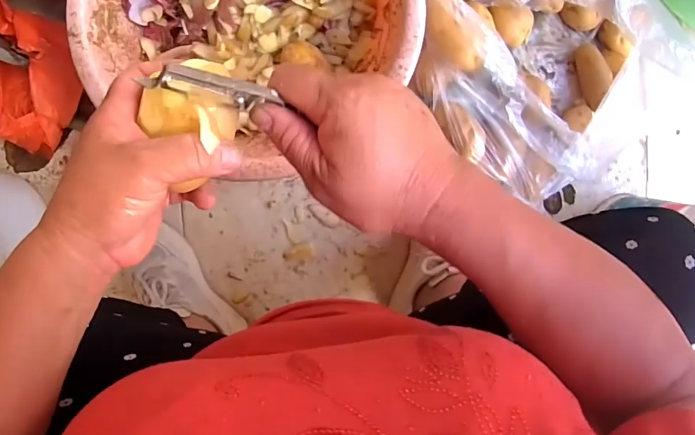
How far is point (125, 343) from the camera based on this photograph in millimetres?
400

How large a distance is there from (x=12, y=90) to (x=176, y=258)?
0.38 m

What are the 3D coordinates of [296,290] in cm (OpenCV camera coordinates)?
(-7.5, 10.9, 68.8)

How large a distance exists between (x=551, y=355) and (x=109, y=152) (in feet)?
0.84

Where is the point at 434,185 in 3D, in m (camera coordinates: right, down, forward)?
(0.046, -0.017, 0.243)

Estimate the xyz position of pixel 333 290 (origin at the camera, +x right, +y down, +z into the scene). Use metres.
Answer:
(-0.020, 0.108, 0.690)

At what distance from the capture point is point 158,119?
23.2 centimetres

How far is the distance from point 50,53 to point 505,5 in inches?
25.77

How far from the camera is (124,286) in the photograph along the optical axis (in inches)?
25.59

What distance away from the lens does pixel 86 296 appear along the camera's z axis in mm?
224

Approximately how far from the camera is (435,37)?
22.58 inches

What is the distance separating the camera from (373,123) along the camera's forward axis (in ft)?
0.76

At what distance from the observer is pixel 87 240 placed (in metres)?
0.21

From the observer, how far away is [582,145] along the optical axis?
1.812 feet

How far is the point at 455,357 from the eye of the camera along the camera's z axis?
0.691 feet
